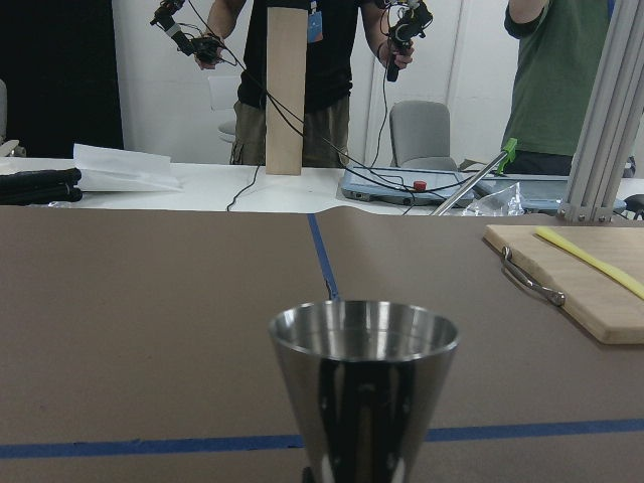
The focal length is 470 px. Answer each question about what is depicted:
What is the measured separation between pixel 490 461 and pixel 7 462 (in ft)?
0.88

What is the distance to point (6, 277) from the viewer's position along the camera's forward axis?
433mm

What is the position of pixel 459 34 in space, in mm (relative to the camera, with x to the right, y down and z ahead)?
(664, -1018, 2270)

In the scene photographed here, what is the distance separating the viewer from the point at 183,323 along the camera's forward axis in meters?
0.38

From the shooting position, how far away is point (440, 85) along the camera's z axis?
2357mm

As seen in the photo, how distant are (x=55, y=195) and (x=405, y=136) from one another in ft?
4.56

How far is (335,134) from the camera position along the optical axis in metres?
1.63

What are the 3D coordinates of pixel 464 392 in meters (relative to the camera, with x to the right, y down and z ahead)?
(0.098, 0.103, 0.324)

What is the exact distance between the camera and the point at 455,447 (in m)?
0.28

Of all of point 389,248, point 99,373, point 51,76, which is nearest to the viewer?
point 99,373

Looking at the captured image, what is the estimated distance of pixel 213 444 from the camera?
10.58 inches

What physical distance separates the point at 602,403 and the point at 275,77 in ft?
3.28

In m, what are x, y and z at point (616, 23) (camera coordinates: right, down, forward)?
(0.359, -0.270, 0.568)

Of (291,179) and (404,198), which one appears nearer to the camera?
(404,198)

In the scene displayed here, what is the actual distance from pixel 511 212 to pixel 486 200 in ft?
0.17

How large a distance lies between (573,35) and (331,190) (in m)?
0.86

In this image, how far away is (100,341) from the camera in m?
0.35

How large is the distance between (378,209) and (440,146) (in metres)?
1.18

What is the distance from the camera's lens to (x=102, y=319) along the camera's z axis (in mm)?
379

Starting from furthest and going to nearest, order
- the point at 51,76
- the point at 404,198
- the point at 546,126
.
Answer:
the point at 51,76, the point at 546,126, the point at 404,198

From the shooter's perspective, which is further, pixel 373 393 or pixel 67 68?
pixel 67 68

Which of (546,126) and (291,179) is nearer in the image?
(291,179)

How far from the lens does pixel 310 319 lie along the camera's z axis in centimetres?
23.1
